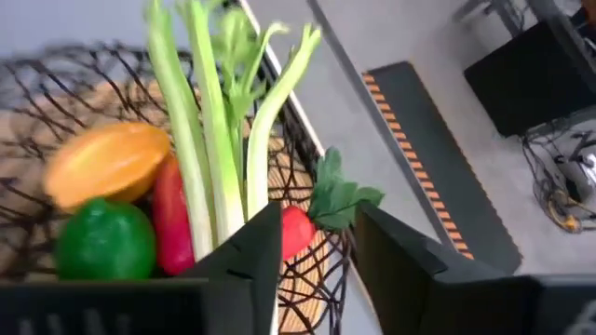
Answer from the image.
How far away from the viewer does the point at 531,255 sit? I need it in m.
1.95 m
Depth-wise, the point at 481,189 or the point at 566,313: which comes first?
the point at 566,313
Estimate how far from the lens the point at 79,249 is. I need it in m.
0.20 m
